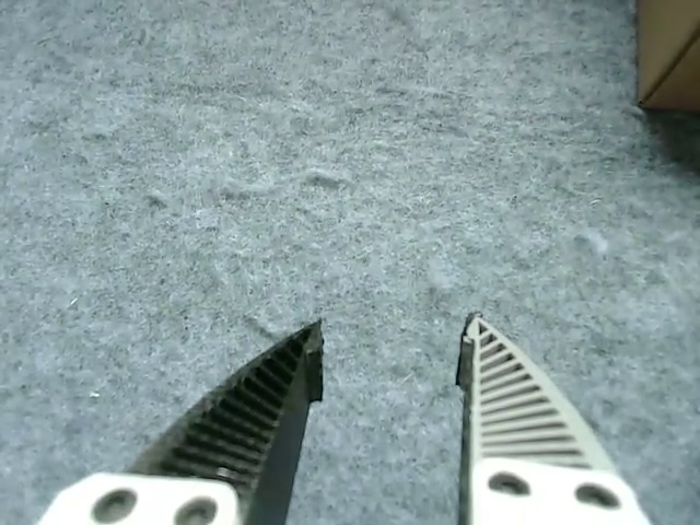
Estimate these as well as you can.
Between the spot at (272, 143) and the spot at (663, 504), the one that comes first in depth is the spot at (663, 504).
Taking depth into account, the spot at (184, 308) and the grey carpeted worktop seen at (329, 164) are 75 mm apart.
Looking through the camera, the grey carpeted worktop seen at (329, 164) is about 186 mm away.
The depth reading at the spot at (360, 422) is 158 mm.
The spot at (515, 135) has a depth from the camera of 181 mm.
